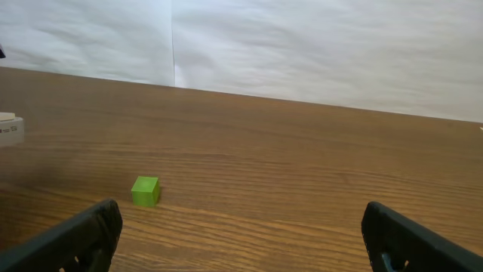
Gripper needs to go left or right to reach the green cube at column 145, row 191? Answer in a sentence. To reach the green cube at column 145, row 191, the hand has to go left.
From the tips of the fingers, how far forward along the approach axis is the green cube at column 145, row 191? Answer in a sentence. The fingertips would draw even with the green cube at column 145, row 191 after a forward move of 0.16 m.
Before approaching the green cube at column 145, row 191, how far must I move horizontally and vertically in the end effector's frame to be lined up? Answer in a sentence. To line the gripper up with the green cube at column 145, row 191 in its own frame, it should move 0.12 m to the left and 0.13 m down.
